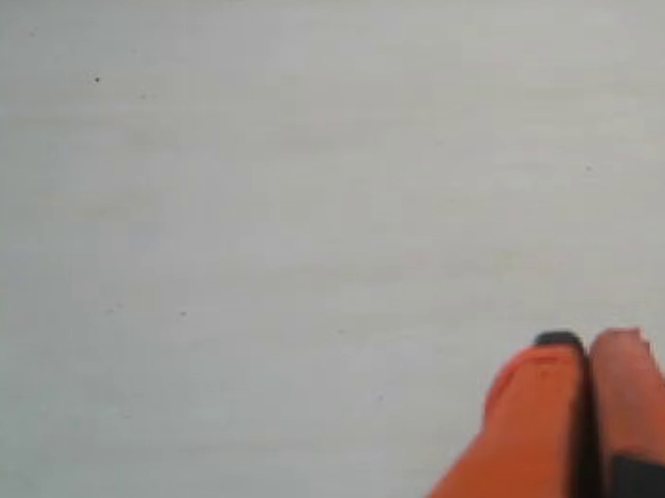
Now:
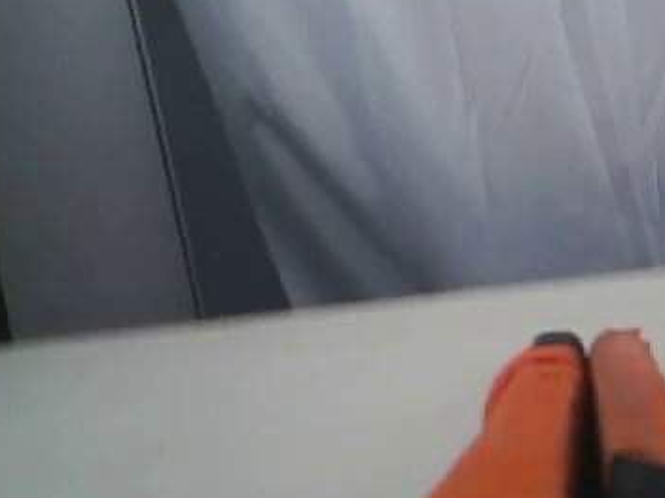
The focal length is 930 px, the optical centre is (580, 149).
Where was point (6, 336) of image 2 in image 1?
out of view
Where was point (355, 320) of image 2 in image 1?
out of view
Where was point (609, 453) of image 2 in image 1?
on the gripper
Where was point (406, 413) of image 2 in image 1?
[357, 79]
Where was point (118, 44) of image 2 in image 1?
out of view
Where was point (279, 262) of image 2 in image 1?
out of view
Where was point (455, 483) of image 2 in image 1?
on the gripper
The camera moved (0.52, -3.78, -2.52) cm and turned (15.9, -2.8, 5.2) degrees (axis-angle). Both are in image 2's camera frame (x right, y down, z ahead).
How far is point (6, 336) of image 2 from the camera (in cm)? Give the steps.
In image 1: out of view, so can't triangulate
Estimated depth ≈ 82.6 cm
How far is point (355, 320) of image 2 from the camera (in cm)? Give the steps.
In image 1: out of view, so can't triangulate
Estimated depth ≈ 68.5 cm
